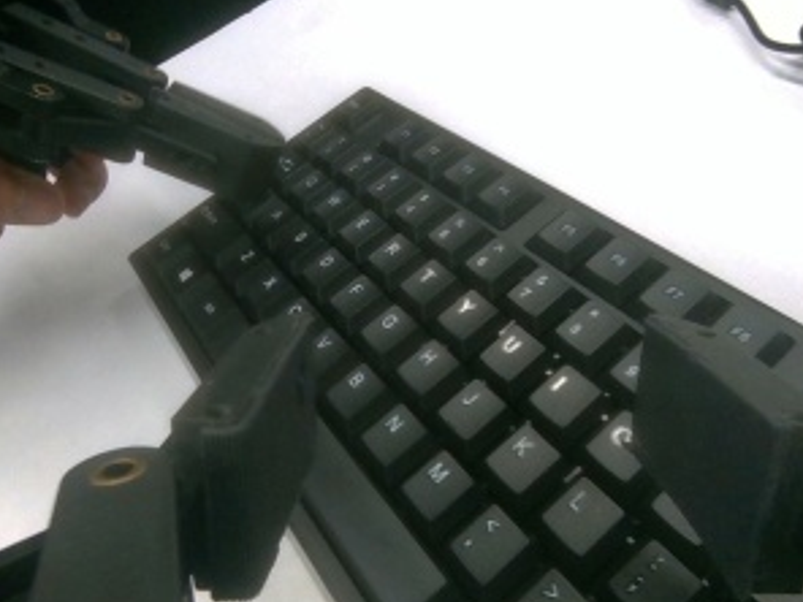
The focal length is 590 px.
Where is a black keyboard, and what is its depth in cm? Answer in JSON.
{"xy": [489, 524], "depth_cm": 13.3}
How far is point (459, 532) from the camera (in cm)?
13.5
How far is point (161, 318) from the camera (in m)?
0.23
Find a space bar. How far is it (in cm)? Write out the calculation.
Pixel: (405, 587)
Edge pixels: (339, 554), (392, 512)
Span in pixels = √((392 - 339)² + (554 - 512)²) = 68 px
True span ≈ 1.6 cm
Distance from the camera = focal length × true span / span in pixels = 590 × 1.6 / 68 = 13.9 cm
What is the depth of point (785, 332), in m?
0.14
